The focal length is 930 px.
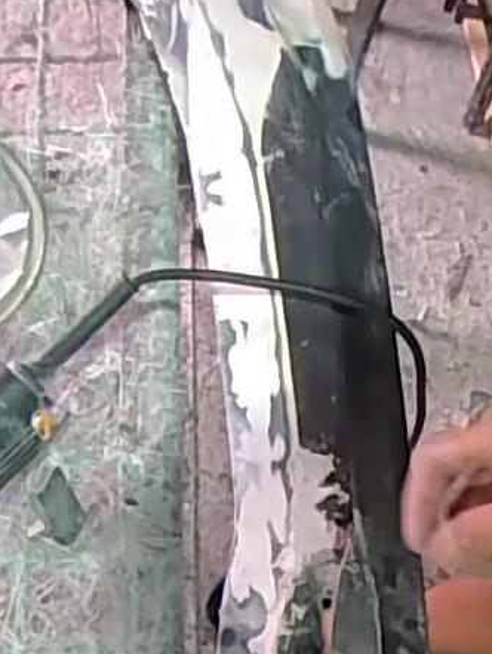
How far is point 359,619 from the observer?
0.426 meters

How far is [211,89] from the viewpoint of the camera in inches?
22.09

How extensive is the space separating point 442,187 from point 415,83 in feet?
0.671

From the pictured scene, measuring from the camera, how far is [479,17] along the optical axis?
176.0 centimetres

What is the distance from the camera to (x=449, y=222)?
1.566 metres

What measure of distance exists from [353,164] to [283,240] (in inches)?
2.94

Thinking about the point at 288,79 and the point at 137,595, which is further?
the point at 288,79

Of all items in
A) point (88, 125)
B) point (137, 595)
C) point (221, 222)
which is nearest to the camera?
point (137, 595)

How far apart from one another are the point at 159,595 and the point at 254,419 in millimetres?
109

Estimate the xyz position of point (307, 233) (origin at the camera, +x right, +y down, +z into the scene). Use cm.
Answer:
(3.3, -5.0, 52.3)

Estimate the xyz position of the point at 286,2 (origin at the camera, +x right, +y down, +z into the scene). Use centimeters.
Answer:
(2.4, -19.6, 60.0)

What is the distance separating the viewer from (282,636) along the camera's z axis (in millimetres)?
440

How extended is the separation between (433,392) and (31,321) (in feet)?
3.192

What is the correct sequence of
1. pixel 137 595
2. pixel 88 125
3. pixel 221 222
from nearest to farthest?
pixel 137 595, pixel 221 222, pixel 88 125

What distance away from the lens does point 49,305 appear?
55.2 centimetres

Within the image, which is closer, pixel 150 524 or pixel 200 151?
pixel 150 524

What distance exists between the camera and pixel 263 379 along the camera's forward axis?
1.600 ft

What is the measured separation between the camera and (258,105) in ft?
1.824

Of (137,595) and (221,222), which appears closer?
(137,595)

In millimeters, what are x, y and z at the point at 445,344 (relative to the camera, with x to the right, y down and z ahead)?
(306, 29, 1458)

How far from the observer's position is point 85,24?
63.5cm

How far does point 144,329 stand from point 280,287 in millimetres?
98

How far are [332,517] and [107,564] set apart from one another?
4.99 inches
